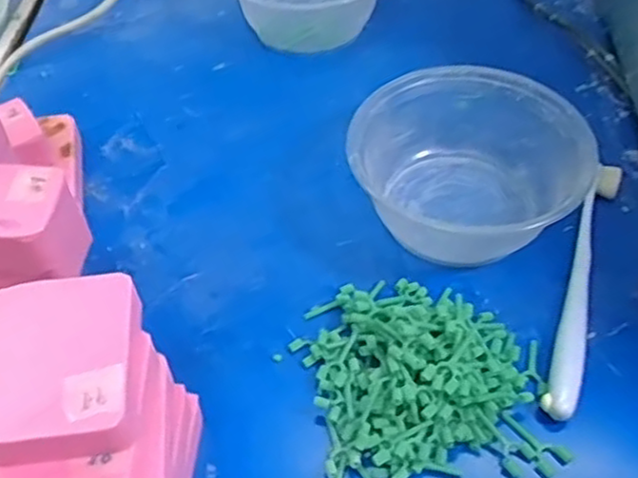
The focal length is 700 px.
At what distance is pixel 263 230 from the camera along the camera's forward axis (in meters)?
0.45

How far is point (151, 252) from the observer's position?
1.443 ft

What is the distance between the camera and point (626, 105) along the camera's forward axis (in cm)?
50.6

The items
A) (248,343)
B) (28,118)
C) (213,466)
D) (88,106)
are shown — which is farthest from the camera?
(88,106)

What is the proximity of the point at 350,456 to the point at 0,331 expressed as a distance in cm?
17.1

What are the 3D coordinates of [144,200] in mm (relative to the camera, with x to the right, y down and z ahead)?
(-118, -26, 466)

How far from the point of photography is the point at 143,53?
0.57m

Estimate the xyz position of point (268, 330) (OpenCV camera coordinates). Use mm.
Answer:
(-29, 52, 400)

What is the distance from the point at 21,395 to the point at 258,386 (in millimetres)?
149

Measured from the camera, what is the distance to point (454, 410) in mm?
345

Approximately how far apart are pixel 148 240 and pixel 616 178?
0.974 feet

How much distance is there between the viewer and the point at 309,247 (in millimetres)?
440

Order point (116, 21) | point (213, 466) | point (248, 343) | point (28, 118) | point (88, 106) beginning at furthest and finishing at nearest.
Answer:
point (116, 21), point (88, 106), point (28, 118), point (248, 343), point (213, 466)

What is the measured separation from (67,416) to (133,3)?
0.47 metres

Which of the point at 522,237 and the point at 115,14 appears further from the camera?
the point at 115,14

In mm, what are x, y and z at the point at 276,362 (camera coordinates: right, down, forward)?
(-23, 68, 384)

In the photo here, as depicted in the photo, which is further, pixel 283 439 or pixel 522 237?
pixel 522 237

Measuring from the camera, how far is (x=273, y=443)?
35.5 cm

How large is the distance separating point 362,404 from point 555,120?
0.21 meters

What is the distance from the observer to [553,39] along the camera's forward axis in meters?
0.56

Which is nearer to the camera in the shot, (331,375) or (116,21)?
(331,375)

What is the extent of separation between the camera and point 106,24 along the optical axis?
58.7 centimetres

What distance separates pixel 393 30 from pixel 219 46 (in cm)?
14.1
